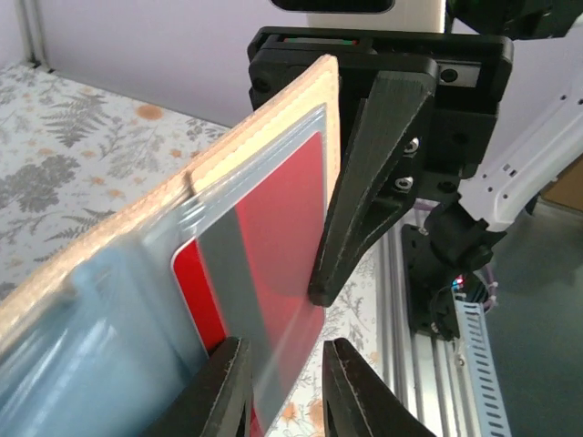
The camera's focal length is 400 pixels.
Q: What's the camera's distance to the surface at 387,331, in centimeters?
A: 52 centimeters from the camera.
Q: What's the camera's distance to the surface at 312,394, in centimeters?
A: 44 centimeters from the camera.
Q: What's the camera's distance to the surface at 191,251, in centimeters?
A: 7 centimeters from the camera.
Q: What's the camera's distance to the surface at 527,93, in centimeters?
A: 70 centimeters from the camera.
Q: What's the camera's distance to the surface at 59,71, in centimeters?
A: 78 centimeters from the camera.
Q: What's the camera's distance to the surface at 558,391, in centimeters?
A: 52 centimeters from the camera.
